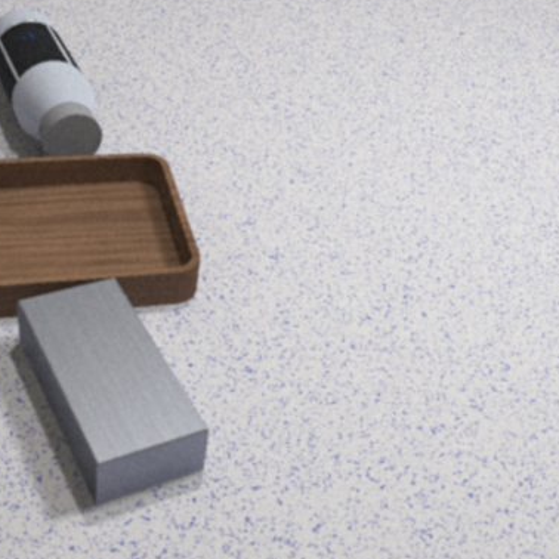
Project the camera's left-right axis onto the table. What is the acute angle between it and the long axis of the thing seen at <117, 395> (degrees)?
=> 60
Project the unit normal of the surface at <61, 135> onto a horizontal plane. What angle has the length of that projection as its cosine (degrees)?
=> 0
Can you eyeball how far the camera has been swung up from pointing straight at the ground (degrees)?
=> 51
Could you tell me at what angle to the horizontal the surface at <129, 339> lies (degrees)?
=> 0
